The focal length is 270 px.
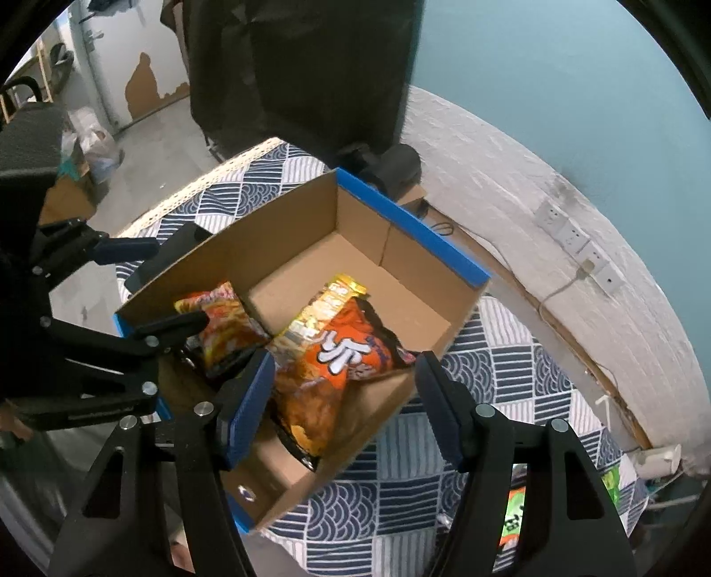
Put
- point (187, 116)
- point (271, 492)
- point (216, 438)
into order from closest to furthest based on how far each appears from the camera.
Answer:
point (216, 438) → point (271, 492) → point (187, 116)

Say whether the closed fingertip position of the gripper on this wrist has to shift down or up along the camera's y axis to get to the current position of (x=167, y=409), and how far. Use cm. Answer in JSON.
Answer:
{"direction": "down", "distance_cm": 6.2}

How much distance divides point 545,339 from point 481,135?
2.197 feet

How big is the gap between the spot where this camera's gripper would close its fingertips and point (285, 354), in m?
0.159

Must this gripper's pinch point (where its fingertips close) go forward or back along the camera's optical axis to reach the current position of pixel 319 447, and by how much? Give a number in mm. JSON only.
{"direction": "forward", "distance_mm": 70}

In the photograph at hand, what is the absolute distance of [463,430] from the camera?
0.068 meters

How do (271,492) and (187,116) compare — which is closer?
(271,492)

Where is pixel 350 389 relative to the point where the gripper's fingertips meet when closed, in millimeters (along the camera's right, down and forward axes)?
(6, 76, 158)

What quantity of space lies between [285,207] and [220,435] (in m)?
0.273

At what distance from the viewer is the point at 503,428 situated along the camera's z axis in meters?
0.063

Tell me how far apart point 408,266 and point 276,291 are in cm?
17.0

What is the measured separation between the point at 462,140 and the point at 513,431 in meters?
0.813

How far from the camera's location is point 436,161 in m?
0.780

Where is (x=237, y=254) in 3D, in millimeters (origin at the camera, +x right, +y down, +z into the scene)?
(-119, -36, 287)

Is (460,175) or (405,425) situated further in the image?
(460,175)

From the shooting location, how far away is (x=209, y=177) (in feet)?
1.459

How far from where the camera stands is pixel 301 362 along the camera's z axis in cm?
22.6

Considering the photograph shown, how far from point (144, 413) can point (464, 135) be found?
0.857 meters

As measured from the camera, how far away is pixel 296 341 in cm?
28.1

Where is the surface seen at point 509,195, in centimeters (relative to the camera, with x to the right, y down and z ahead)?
(47.2, -25.9, 64.7)

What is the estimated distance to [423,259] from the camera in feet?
0.982

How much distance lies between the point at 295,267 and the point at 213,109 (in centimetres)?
51.4

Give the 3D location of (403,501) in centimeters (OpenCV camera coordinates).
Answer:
(6.2, 22.3, 21.5)

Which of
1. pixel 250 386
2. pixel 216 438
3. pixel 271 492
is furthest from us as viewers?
pixel 271 492

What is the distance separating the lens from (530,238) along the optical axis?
0.666 metres

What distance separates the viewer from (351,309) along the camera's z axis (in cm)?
28.0

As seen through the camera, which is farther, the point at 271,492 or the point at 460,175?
the point at 460,175
